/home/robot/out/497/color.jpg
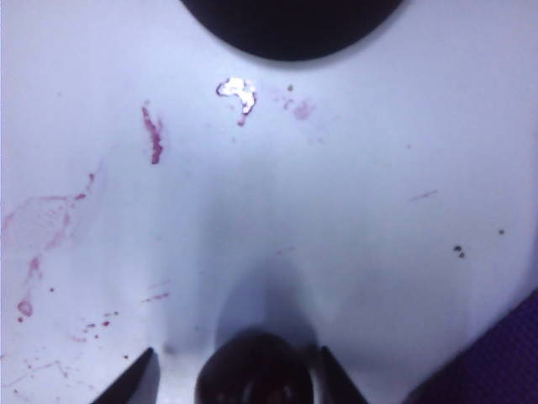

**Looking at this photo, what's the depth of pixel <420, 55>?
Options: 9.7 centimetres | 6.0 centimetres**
9.7 centimetres

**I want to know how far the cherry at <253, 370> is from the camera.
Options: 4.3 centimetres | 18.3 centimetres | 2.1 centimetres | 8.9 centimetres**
8.9 centimetres

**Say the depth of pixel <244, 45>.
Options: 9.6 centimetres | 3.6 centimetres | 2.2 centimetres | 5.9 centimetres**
9.6 centimetres

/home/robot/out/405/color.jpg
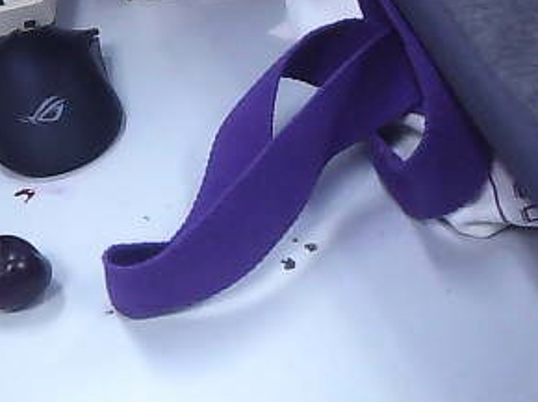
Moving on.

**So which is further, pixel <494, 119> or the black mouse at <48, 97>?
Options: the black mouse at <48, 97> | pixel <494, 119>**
the black mouse at <48, 97>

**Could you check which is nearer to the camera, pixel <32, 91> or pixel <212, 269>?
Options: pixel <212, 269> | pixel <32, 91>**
pixel <212, 269>

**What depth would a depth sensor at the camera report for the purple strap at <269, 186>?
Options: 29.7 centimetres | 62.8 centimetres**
29.7 centimetres

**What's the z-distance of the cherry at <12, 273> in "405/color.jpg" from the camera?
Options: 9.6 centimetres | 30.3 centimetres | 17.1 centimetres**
30.3 centimetres

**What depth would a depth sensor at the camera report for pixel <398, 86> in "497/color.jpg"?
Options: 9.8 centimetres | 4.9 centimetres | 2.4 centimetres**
9.8 centimetres

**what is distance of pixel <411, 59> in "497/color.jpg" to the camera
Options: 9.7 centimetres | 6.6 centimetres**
9.7 centimetres

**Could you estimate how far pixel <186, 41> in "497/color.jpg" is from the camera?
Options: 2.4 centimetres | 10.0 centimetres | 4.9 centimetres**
10.0 centimetres

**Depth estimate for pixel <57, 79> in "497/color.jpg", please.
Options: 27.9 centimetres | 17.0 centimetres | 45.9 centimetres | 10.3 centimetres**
10.3 centimetres

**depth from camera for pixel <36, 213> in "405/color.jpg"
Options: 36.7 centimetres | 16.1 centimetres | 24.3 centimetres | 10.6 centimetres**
36.7 centimetres

